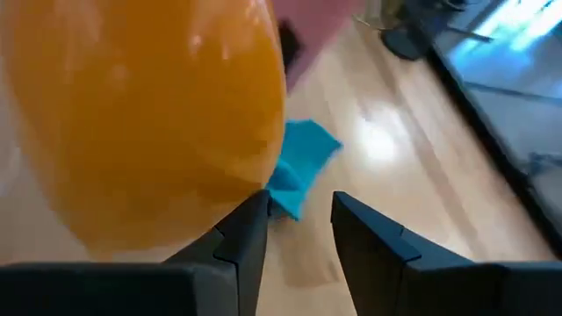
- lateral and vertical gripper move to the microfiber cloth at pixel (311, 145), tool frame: right 1.9 centimetres / down 3.0 centimetres
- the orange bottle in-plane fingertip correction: left 4.7 centimetres / up 4.8 centimetres
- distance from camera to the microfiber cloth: 27.9 centimetres
